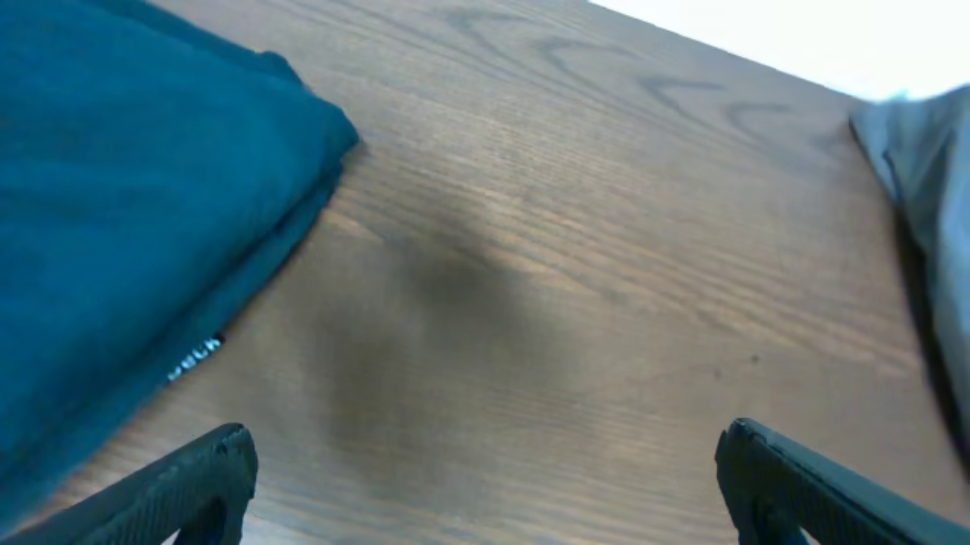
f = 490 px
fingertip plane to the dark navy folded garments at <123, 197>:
0.12 m
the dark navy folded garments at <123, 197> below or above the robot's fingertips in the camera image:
above
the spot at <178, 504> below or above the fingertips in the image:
below
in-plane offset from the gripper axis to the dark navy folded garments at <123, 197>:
left by 0.15 m, up by 0.01 m
